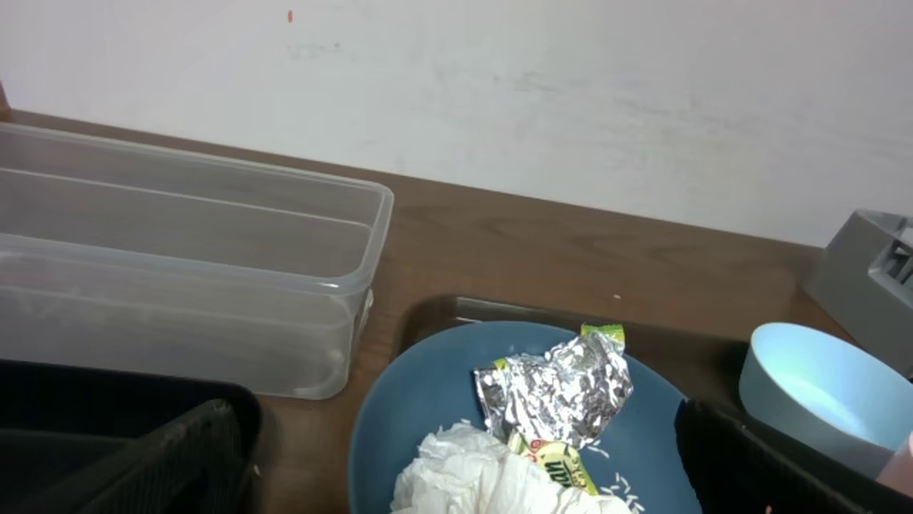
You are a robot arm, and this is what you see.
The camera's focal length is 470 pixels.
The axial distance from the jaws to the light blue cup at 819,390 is 8.1in.
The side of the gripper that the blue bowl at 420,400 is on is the left.
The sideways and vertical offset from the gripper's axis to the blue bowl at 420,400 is 0.9in to the left and 4.8in down.
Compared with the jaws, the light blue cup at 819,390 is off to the right.
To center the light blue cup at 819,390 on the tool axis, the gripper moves 11.1in to the right and 7.0in down.
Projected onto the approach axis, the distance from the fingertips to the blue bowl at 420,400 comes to 5.4in.
